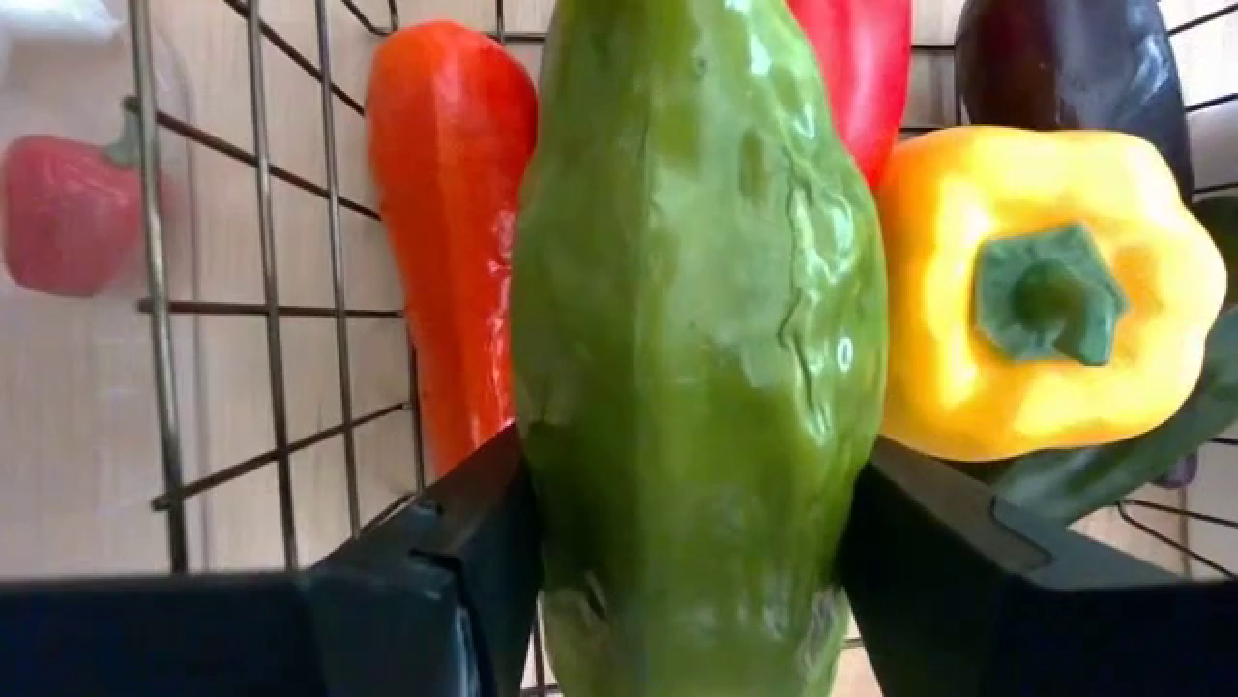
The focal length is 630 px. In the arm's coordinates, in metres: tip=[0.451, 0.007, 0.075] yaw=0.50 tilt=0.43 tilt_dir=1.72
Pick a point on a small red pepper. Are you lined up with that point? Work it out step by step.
Small red pepper: pixel (70, 177)
Spot straight below the gripper: (677, 458)
Error right in the image ≈ -0.125 m
Error up in the image ≈ 0.058 m
Image right, in the arm's axes = (cos(yaw), sin(yaw)) = (cos(0.50), sin(0.50)) = (0.878, 0.479)
Image up, in the arm's axes = (-sin(yaw), cos(yaw)) = (-0.479, 0.878)
Move = error right * image right + error up * image up = -0.125 * (0.878, 0.479) + 0.058 * (-0.479, 0.878) = (-0.138, -0.009) m
Goal = tip + move = (0.451, 0.007) + (-0.138, -0.009) = (0.313, -0.002) m
Length of the move = sqrt((-0.138)^2 + (-0.009)^2) = 0.138 m
Lined up (within 0.02 m)? 0.138 >= 0.02, so no
